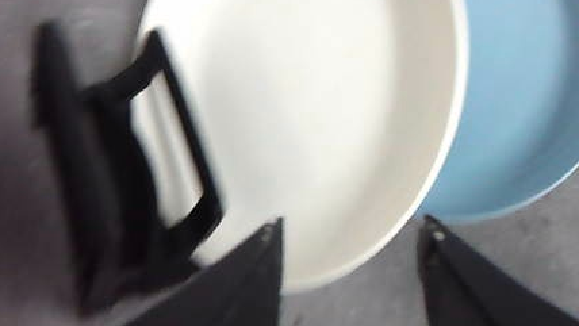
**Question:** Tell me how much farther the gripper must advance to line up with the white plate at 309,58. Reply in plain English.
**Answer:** Along the tool axis, the white plate at 309,58 sits beyond the tool tip by 19.5 centimetres.

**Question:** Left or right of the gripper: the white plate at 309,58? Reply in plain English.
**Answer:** The white plate at 309,58 is positioned to the gripper's left.

